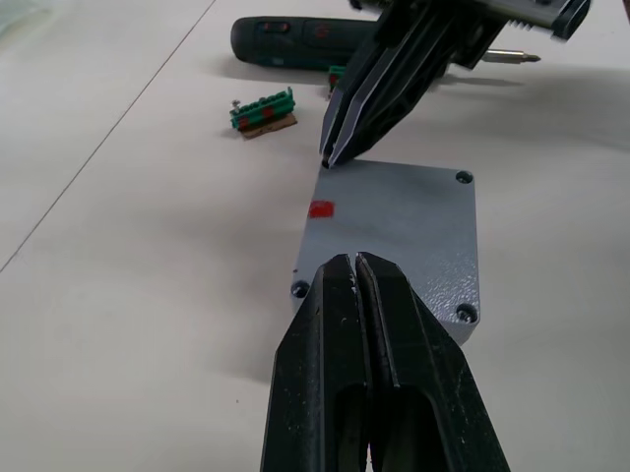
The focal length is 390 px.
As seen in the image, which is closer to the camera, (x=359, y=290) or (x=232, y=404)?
(x=359, y=290)

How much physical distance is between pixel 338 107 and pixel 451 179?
2.33 inches

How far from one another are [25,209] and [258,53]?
20.5 centimetres

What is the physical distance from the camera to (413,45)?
0.15 m

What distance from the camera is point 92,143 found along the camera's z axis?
0.29 m

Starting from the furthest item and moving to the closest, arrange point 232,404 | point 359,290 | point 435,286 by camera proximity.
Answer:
point 232,404 → point 435,286 → point 359,290

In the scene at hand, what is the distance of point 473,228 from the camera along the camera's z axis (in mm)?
161

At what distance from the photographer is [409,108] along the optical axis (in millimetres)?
161

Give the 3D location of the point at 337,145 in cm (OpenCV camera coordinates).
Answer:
(0.9, -3.9, 16.8)

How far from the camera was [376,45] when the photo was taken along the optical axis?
6.05 inches

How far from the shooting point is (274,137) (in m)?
0.28

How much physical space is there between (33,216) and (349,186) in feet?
0.72

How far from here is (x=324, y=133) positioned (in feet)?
0.57

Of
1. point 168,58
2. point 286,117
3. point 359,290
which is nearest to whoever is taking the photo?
point 359,290

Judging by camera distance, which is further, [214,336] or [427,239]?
[214,336]

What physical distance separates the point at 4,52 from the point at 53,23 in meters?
0.06

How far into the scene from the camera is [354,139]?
0.16 m

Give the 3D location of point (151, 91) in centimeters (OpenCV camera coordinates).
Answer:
(-13.8, -12.0, 32.3)

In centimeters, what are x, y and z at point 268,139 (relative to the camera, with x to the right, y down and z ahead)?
(-3.5, -7.0, 28.3)

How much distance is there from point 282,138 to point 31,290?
18.5cm

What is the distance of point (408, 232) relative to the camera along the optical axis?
16.0 cm

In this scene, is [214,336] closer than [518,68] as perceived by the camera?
Yes

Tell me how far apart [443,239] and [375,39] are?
8.5cm
